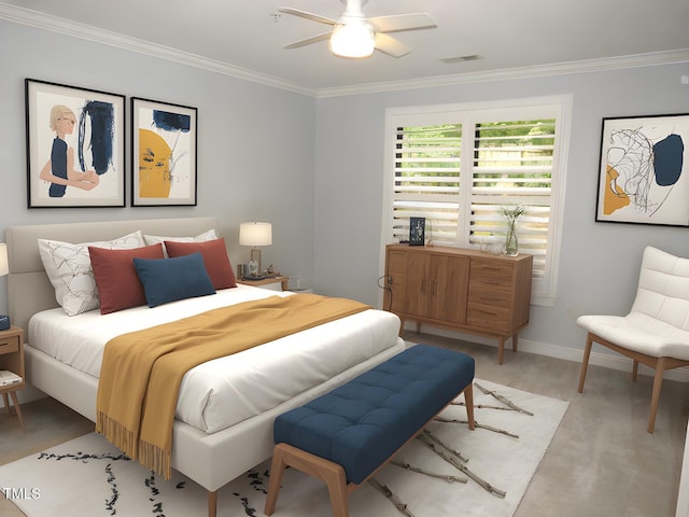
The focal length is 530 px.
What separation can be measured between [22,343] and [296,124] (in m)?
3.48

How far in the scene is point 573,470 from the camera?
2.85 m

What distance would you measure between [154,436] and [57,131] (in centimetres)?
233

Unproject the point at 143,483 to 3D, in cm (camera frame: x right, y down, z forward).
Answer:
(-99, 111, 261)

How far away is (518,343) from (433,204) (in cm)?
155

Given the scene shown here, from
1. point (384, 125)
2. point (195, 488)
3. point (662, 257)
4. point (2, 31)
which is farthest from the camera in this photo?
point (384, 125)

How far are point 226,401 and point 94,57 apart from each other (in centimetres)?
284

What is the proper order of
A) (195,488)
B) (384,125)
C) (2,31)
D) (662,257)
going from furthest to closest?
(384,125), (662,257), (2,31), (195,488)

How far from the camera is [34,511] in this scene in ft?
7.75

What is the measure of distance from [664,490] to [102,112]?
422 cm

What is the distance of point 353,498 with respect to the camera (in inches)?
99.6

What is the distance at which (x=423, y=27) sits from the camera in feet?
8.66

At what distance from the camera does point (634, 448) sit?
10.1 feet

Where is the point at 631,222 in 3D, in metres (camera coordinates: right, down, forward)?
(2.31, -0.29, 4.24)

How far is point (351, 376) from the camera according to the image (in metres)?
3.04

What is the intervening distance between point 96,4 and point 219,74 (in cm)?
153

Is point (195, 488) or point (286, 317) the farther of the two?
point (286, 317)

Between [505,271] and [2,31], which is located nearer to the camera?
[2,31]

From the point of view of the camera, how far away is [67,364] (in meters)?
3.05

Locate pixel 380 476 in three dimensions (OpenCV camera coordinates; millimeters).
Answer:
(186, 1125, 2721)

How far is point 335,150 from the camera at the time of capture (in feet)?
19.2

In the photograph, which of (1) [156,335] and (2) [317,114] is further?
(2) [317,114]

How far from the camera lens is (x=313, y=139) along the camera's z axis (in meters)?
5.96
